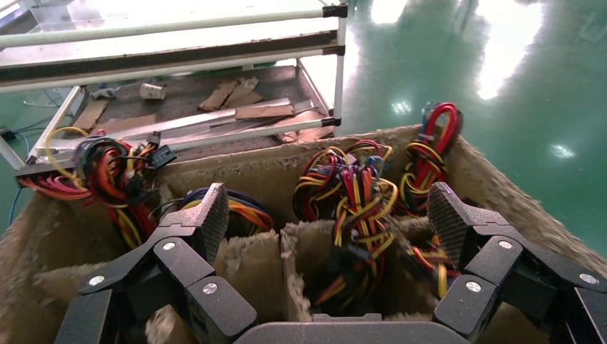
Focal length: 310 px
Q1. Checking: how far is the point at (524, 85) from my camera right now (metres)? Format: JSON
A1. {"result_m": 2.175}

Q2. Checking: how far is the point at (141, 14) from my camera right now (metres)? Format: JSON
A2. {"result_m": 1.135}

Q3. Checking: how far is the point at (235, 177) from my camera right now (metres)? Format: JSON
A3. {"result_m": 0.309}

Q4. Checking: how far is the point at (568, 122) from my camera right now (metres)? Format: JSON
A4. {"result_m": 1.849}

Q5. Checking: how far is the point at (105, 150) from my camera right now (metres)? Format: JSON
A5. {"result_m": 0.243}

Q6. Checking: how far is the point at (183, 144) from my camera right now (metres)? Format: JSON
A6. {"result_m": 1.165}

